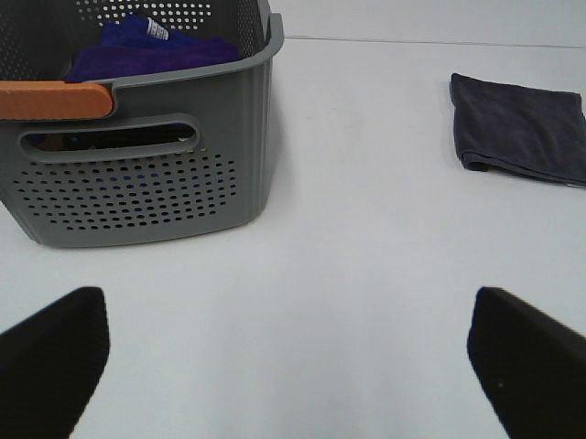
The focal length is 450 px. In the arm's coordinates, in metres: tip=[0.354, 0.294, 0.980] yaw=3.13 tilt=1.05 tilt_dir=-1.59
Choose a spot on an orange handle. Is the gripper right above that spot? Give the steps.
Orange handle: pixel (55, 100)
Spot straight below the gripper: below the picture
Gap right in the picture ≈ -0.125 m
Gap up in the picture ≈ 0.145 m
Picture right, in the arm's axes = (cos(yaw), sin(yaw)) = (cos(3.13), sin(3.13)) = (-1.000, 0.012)
Picture up, in the arm's axes = (-sin(yaw), cos(yaw)) = (-0.012, -1.000)
Move = gap right × picture right + gap up × picture up = -0.125 × (-1.000, 0.012) + 0.145 × (-0.012, -1.000) = (0.123, -0.146) m
Goal = tip + move = (0.354, 0.294) + (0.123, -0.146) = (0.477, 0.148) m
Distance to move = √(0.123² + (-0.146)²) = 0.191 m
Lined up (within 0.02 m)? 0.191 ≥ 0.02, so no
